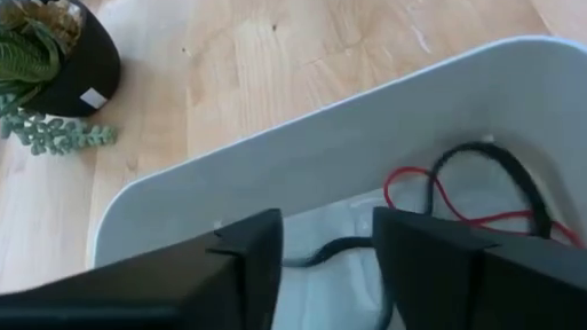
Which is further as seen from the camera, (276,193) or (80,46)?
(80,46)

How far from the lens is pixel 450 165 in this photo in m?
0.182

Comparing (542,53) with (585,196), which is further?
(585,196)

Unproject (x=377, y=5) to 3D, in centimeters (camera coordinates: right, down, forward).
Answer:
(5.6, -10.6, 24.4)

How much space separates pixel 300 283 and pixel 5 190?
1.026 feet

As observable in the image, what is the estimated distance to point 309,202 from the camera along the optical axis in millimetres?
194

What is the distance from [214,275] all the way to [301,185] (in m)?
0.123

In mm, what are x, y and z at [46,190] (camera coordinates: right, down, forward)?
(-214, 22, 316)

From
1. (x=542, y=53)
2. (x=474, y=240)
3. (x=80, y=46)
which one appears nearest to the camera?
(x=474, y=240)

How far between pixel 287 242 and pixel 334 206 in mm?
33

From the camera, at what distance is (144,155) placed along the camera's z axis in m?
0.283

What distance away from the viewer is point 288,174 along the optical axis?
0.545 feet

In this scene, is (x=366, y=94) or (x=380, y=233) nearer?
(x=380, y=233)

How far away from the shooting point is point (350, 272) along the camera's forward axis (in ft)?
0.616

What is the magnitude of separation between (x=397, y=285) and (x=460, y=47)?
0.169 meters

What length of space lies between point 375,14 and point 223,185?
0.518 ft

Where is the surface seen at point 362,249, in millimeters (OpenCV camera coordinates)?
(35, 43, 189)

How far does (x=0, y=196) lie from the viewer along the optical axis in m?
0.342

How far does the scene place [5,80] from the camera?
0.255 metres

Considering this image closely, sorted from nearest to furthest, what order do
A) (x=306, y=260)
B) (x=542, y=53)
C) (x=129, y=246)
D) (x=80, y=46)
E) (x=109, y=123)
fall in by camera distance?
(x=542, y=53) → (x=129, y=246) → (x=306, y=260) → (x=80, y=46) → (x=109, y=123)

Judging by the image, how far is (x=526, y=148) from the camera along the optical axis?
157 mm

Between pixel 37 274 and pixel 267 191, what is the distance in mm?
226

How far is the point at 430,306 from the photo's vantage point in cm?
7.2
